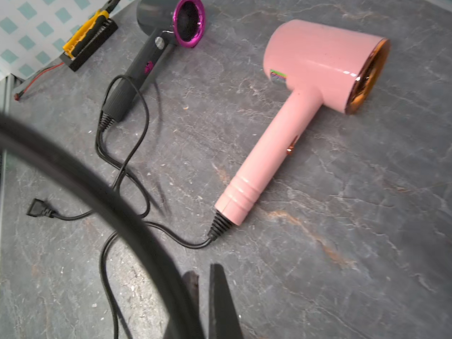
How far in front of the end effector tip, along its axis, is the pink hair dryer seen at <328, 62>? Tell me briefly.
The pink hair dryer seen at <328, 62>: 19.5 cm.

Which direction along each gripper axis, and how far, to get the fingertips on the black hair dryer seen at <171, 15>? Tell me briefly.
4.6 cm left, 10.1 cm up and 37.2 cm forward.

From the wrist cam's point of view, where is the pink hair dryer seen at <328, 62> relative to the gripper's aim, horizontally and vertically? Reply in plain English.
13.0 cm right and 5.8 cm up to line up with the pink hair dryer seen at <328, 62>.

